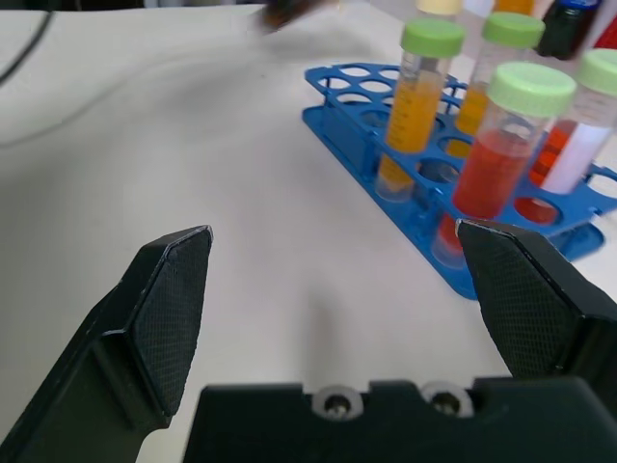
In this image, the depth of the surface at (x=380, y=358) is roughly 19 cm.
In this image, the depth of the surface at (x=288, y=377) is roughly 18 cm.
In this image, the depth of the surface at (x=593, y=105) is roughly 19 cm.
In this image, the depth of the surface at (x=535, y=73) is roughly 17 cm.
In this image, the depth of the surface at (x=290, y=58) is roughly 47 cm.
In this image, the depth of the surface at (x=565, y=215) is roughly 22 cm.
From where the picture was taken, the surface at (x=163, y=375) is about 7 cm away.
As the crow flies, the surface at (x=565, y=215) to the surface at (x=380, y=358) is 14 cm.
